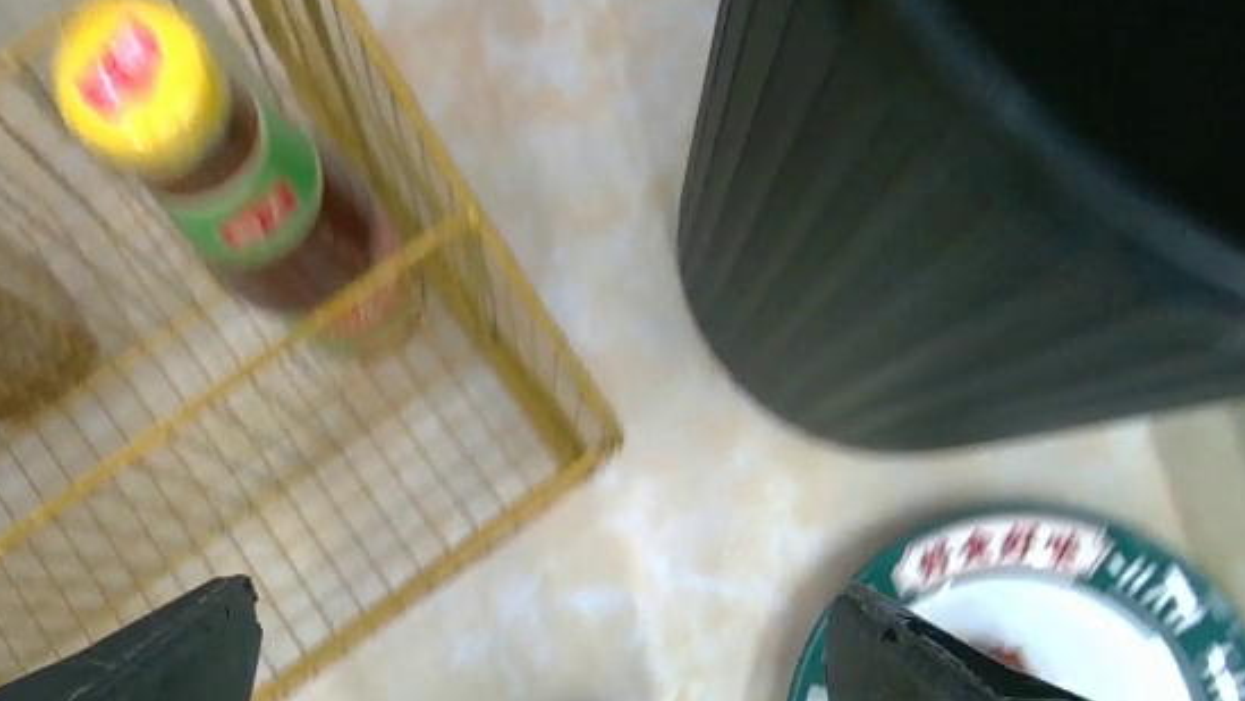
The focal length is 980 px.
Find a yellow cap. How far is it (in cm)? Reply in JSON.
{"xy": [137, 73], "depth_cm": 19.3}
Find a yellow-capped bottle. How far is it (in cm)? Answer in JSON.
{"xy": [277, 216], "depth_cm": 24.3}
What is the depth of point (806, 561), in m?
0.409
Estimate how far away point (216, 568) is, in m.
0.407
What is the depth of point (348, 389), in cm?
41.5
